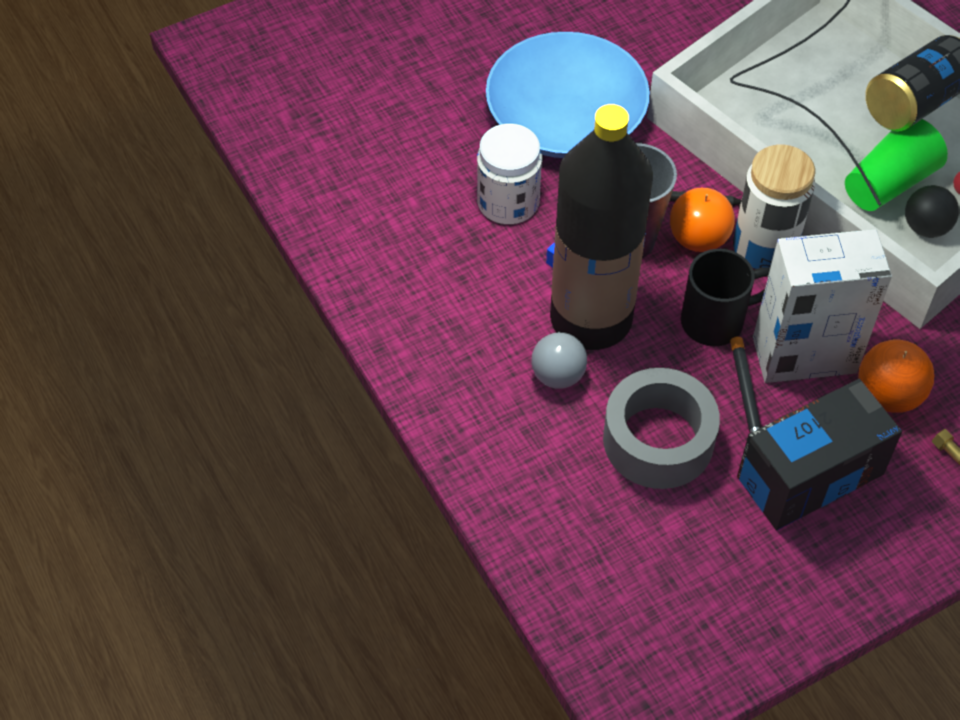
| the jar at pixel (509, 174) distance to camera | 1.70 m |
| range to the marker at pixel (745, 384) | 1.64 m |
| camera-to-cup at pixel (897, 164) distance | 1.74 m |
| more distant: the spot at pixel (605, 150) or the can at pixel (916, 84) | the can at pixel (916, 84) |
